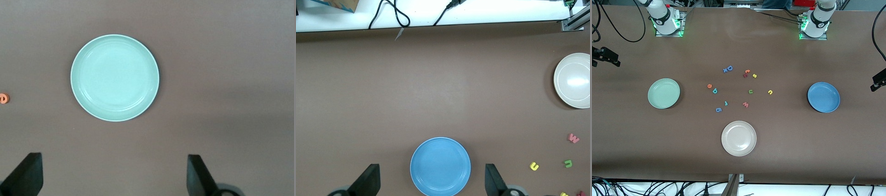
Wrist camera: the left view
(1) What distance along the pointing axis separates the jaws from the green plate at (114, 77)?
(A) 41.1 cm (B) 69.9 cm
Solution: A
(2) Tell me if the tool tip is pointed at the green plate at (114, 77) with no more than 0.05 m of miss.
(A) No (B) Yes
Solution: B
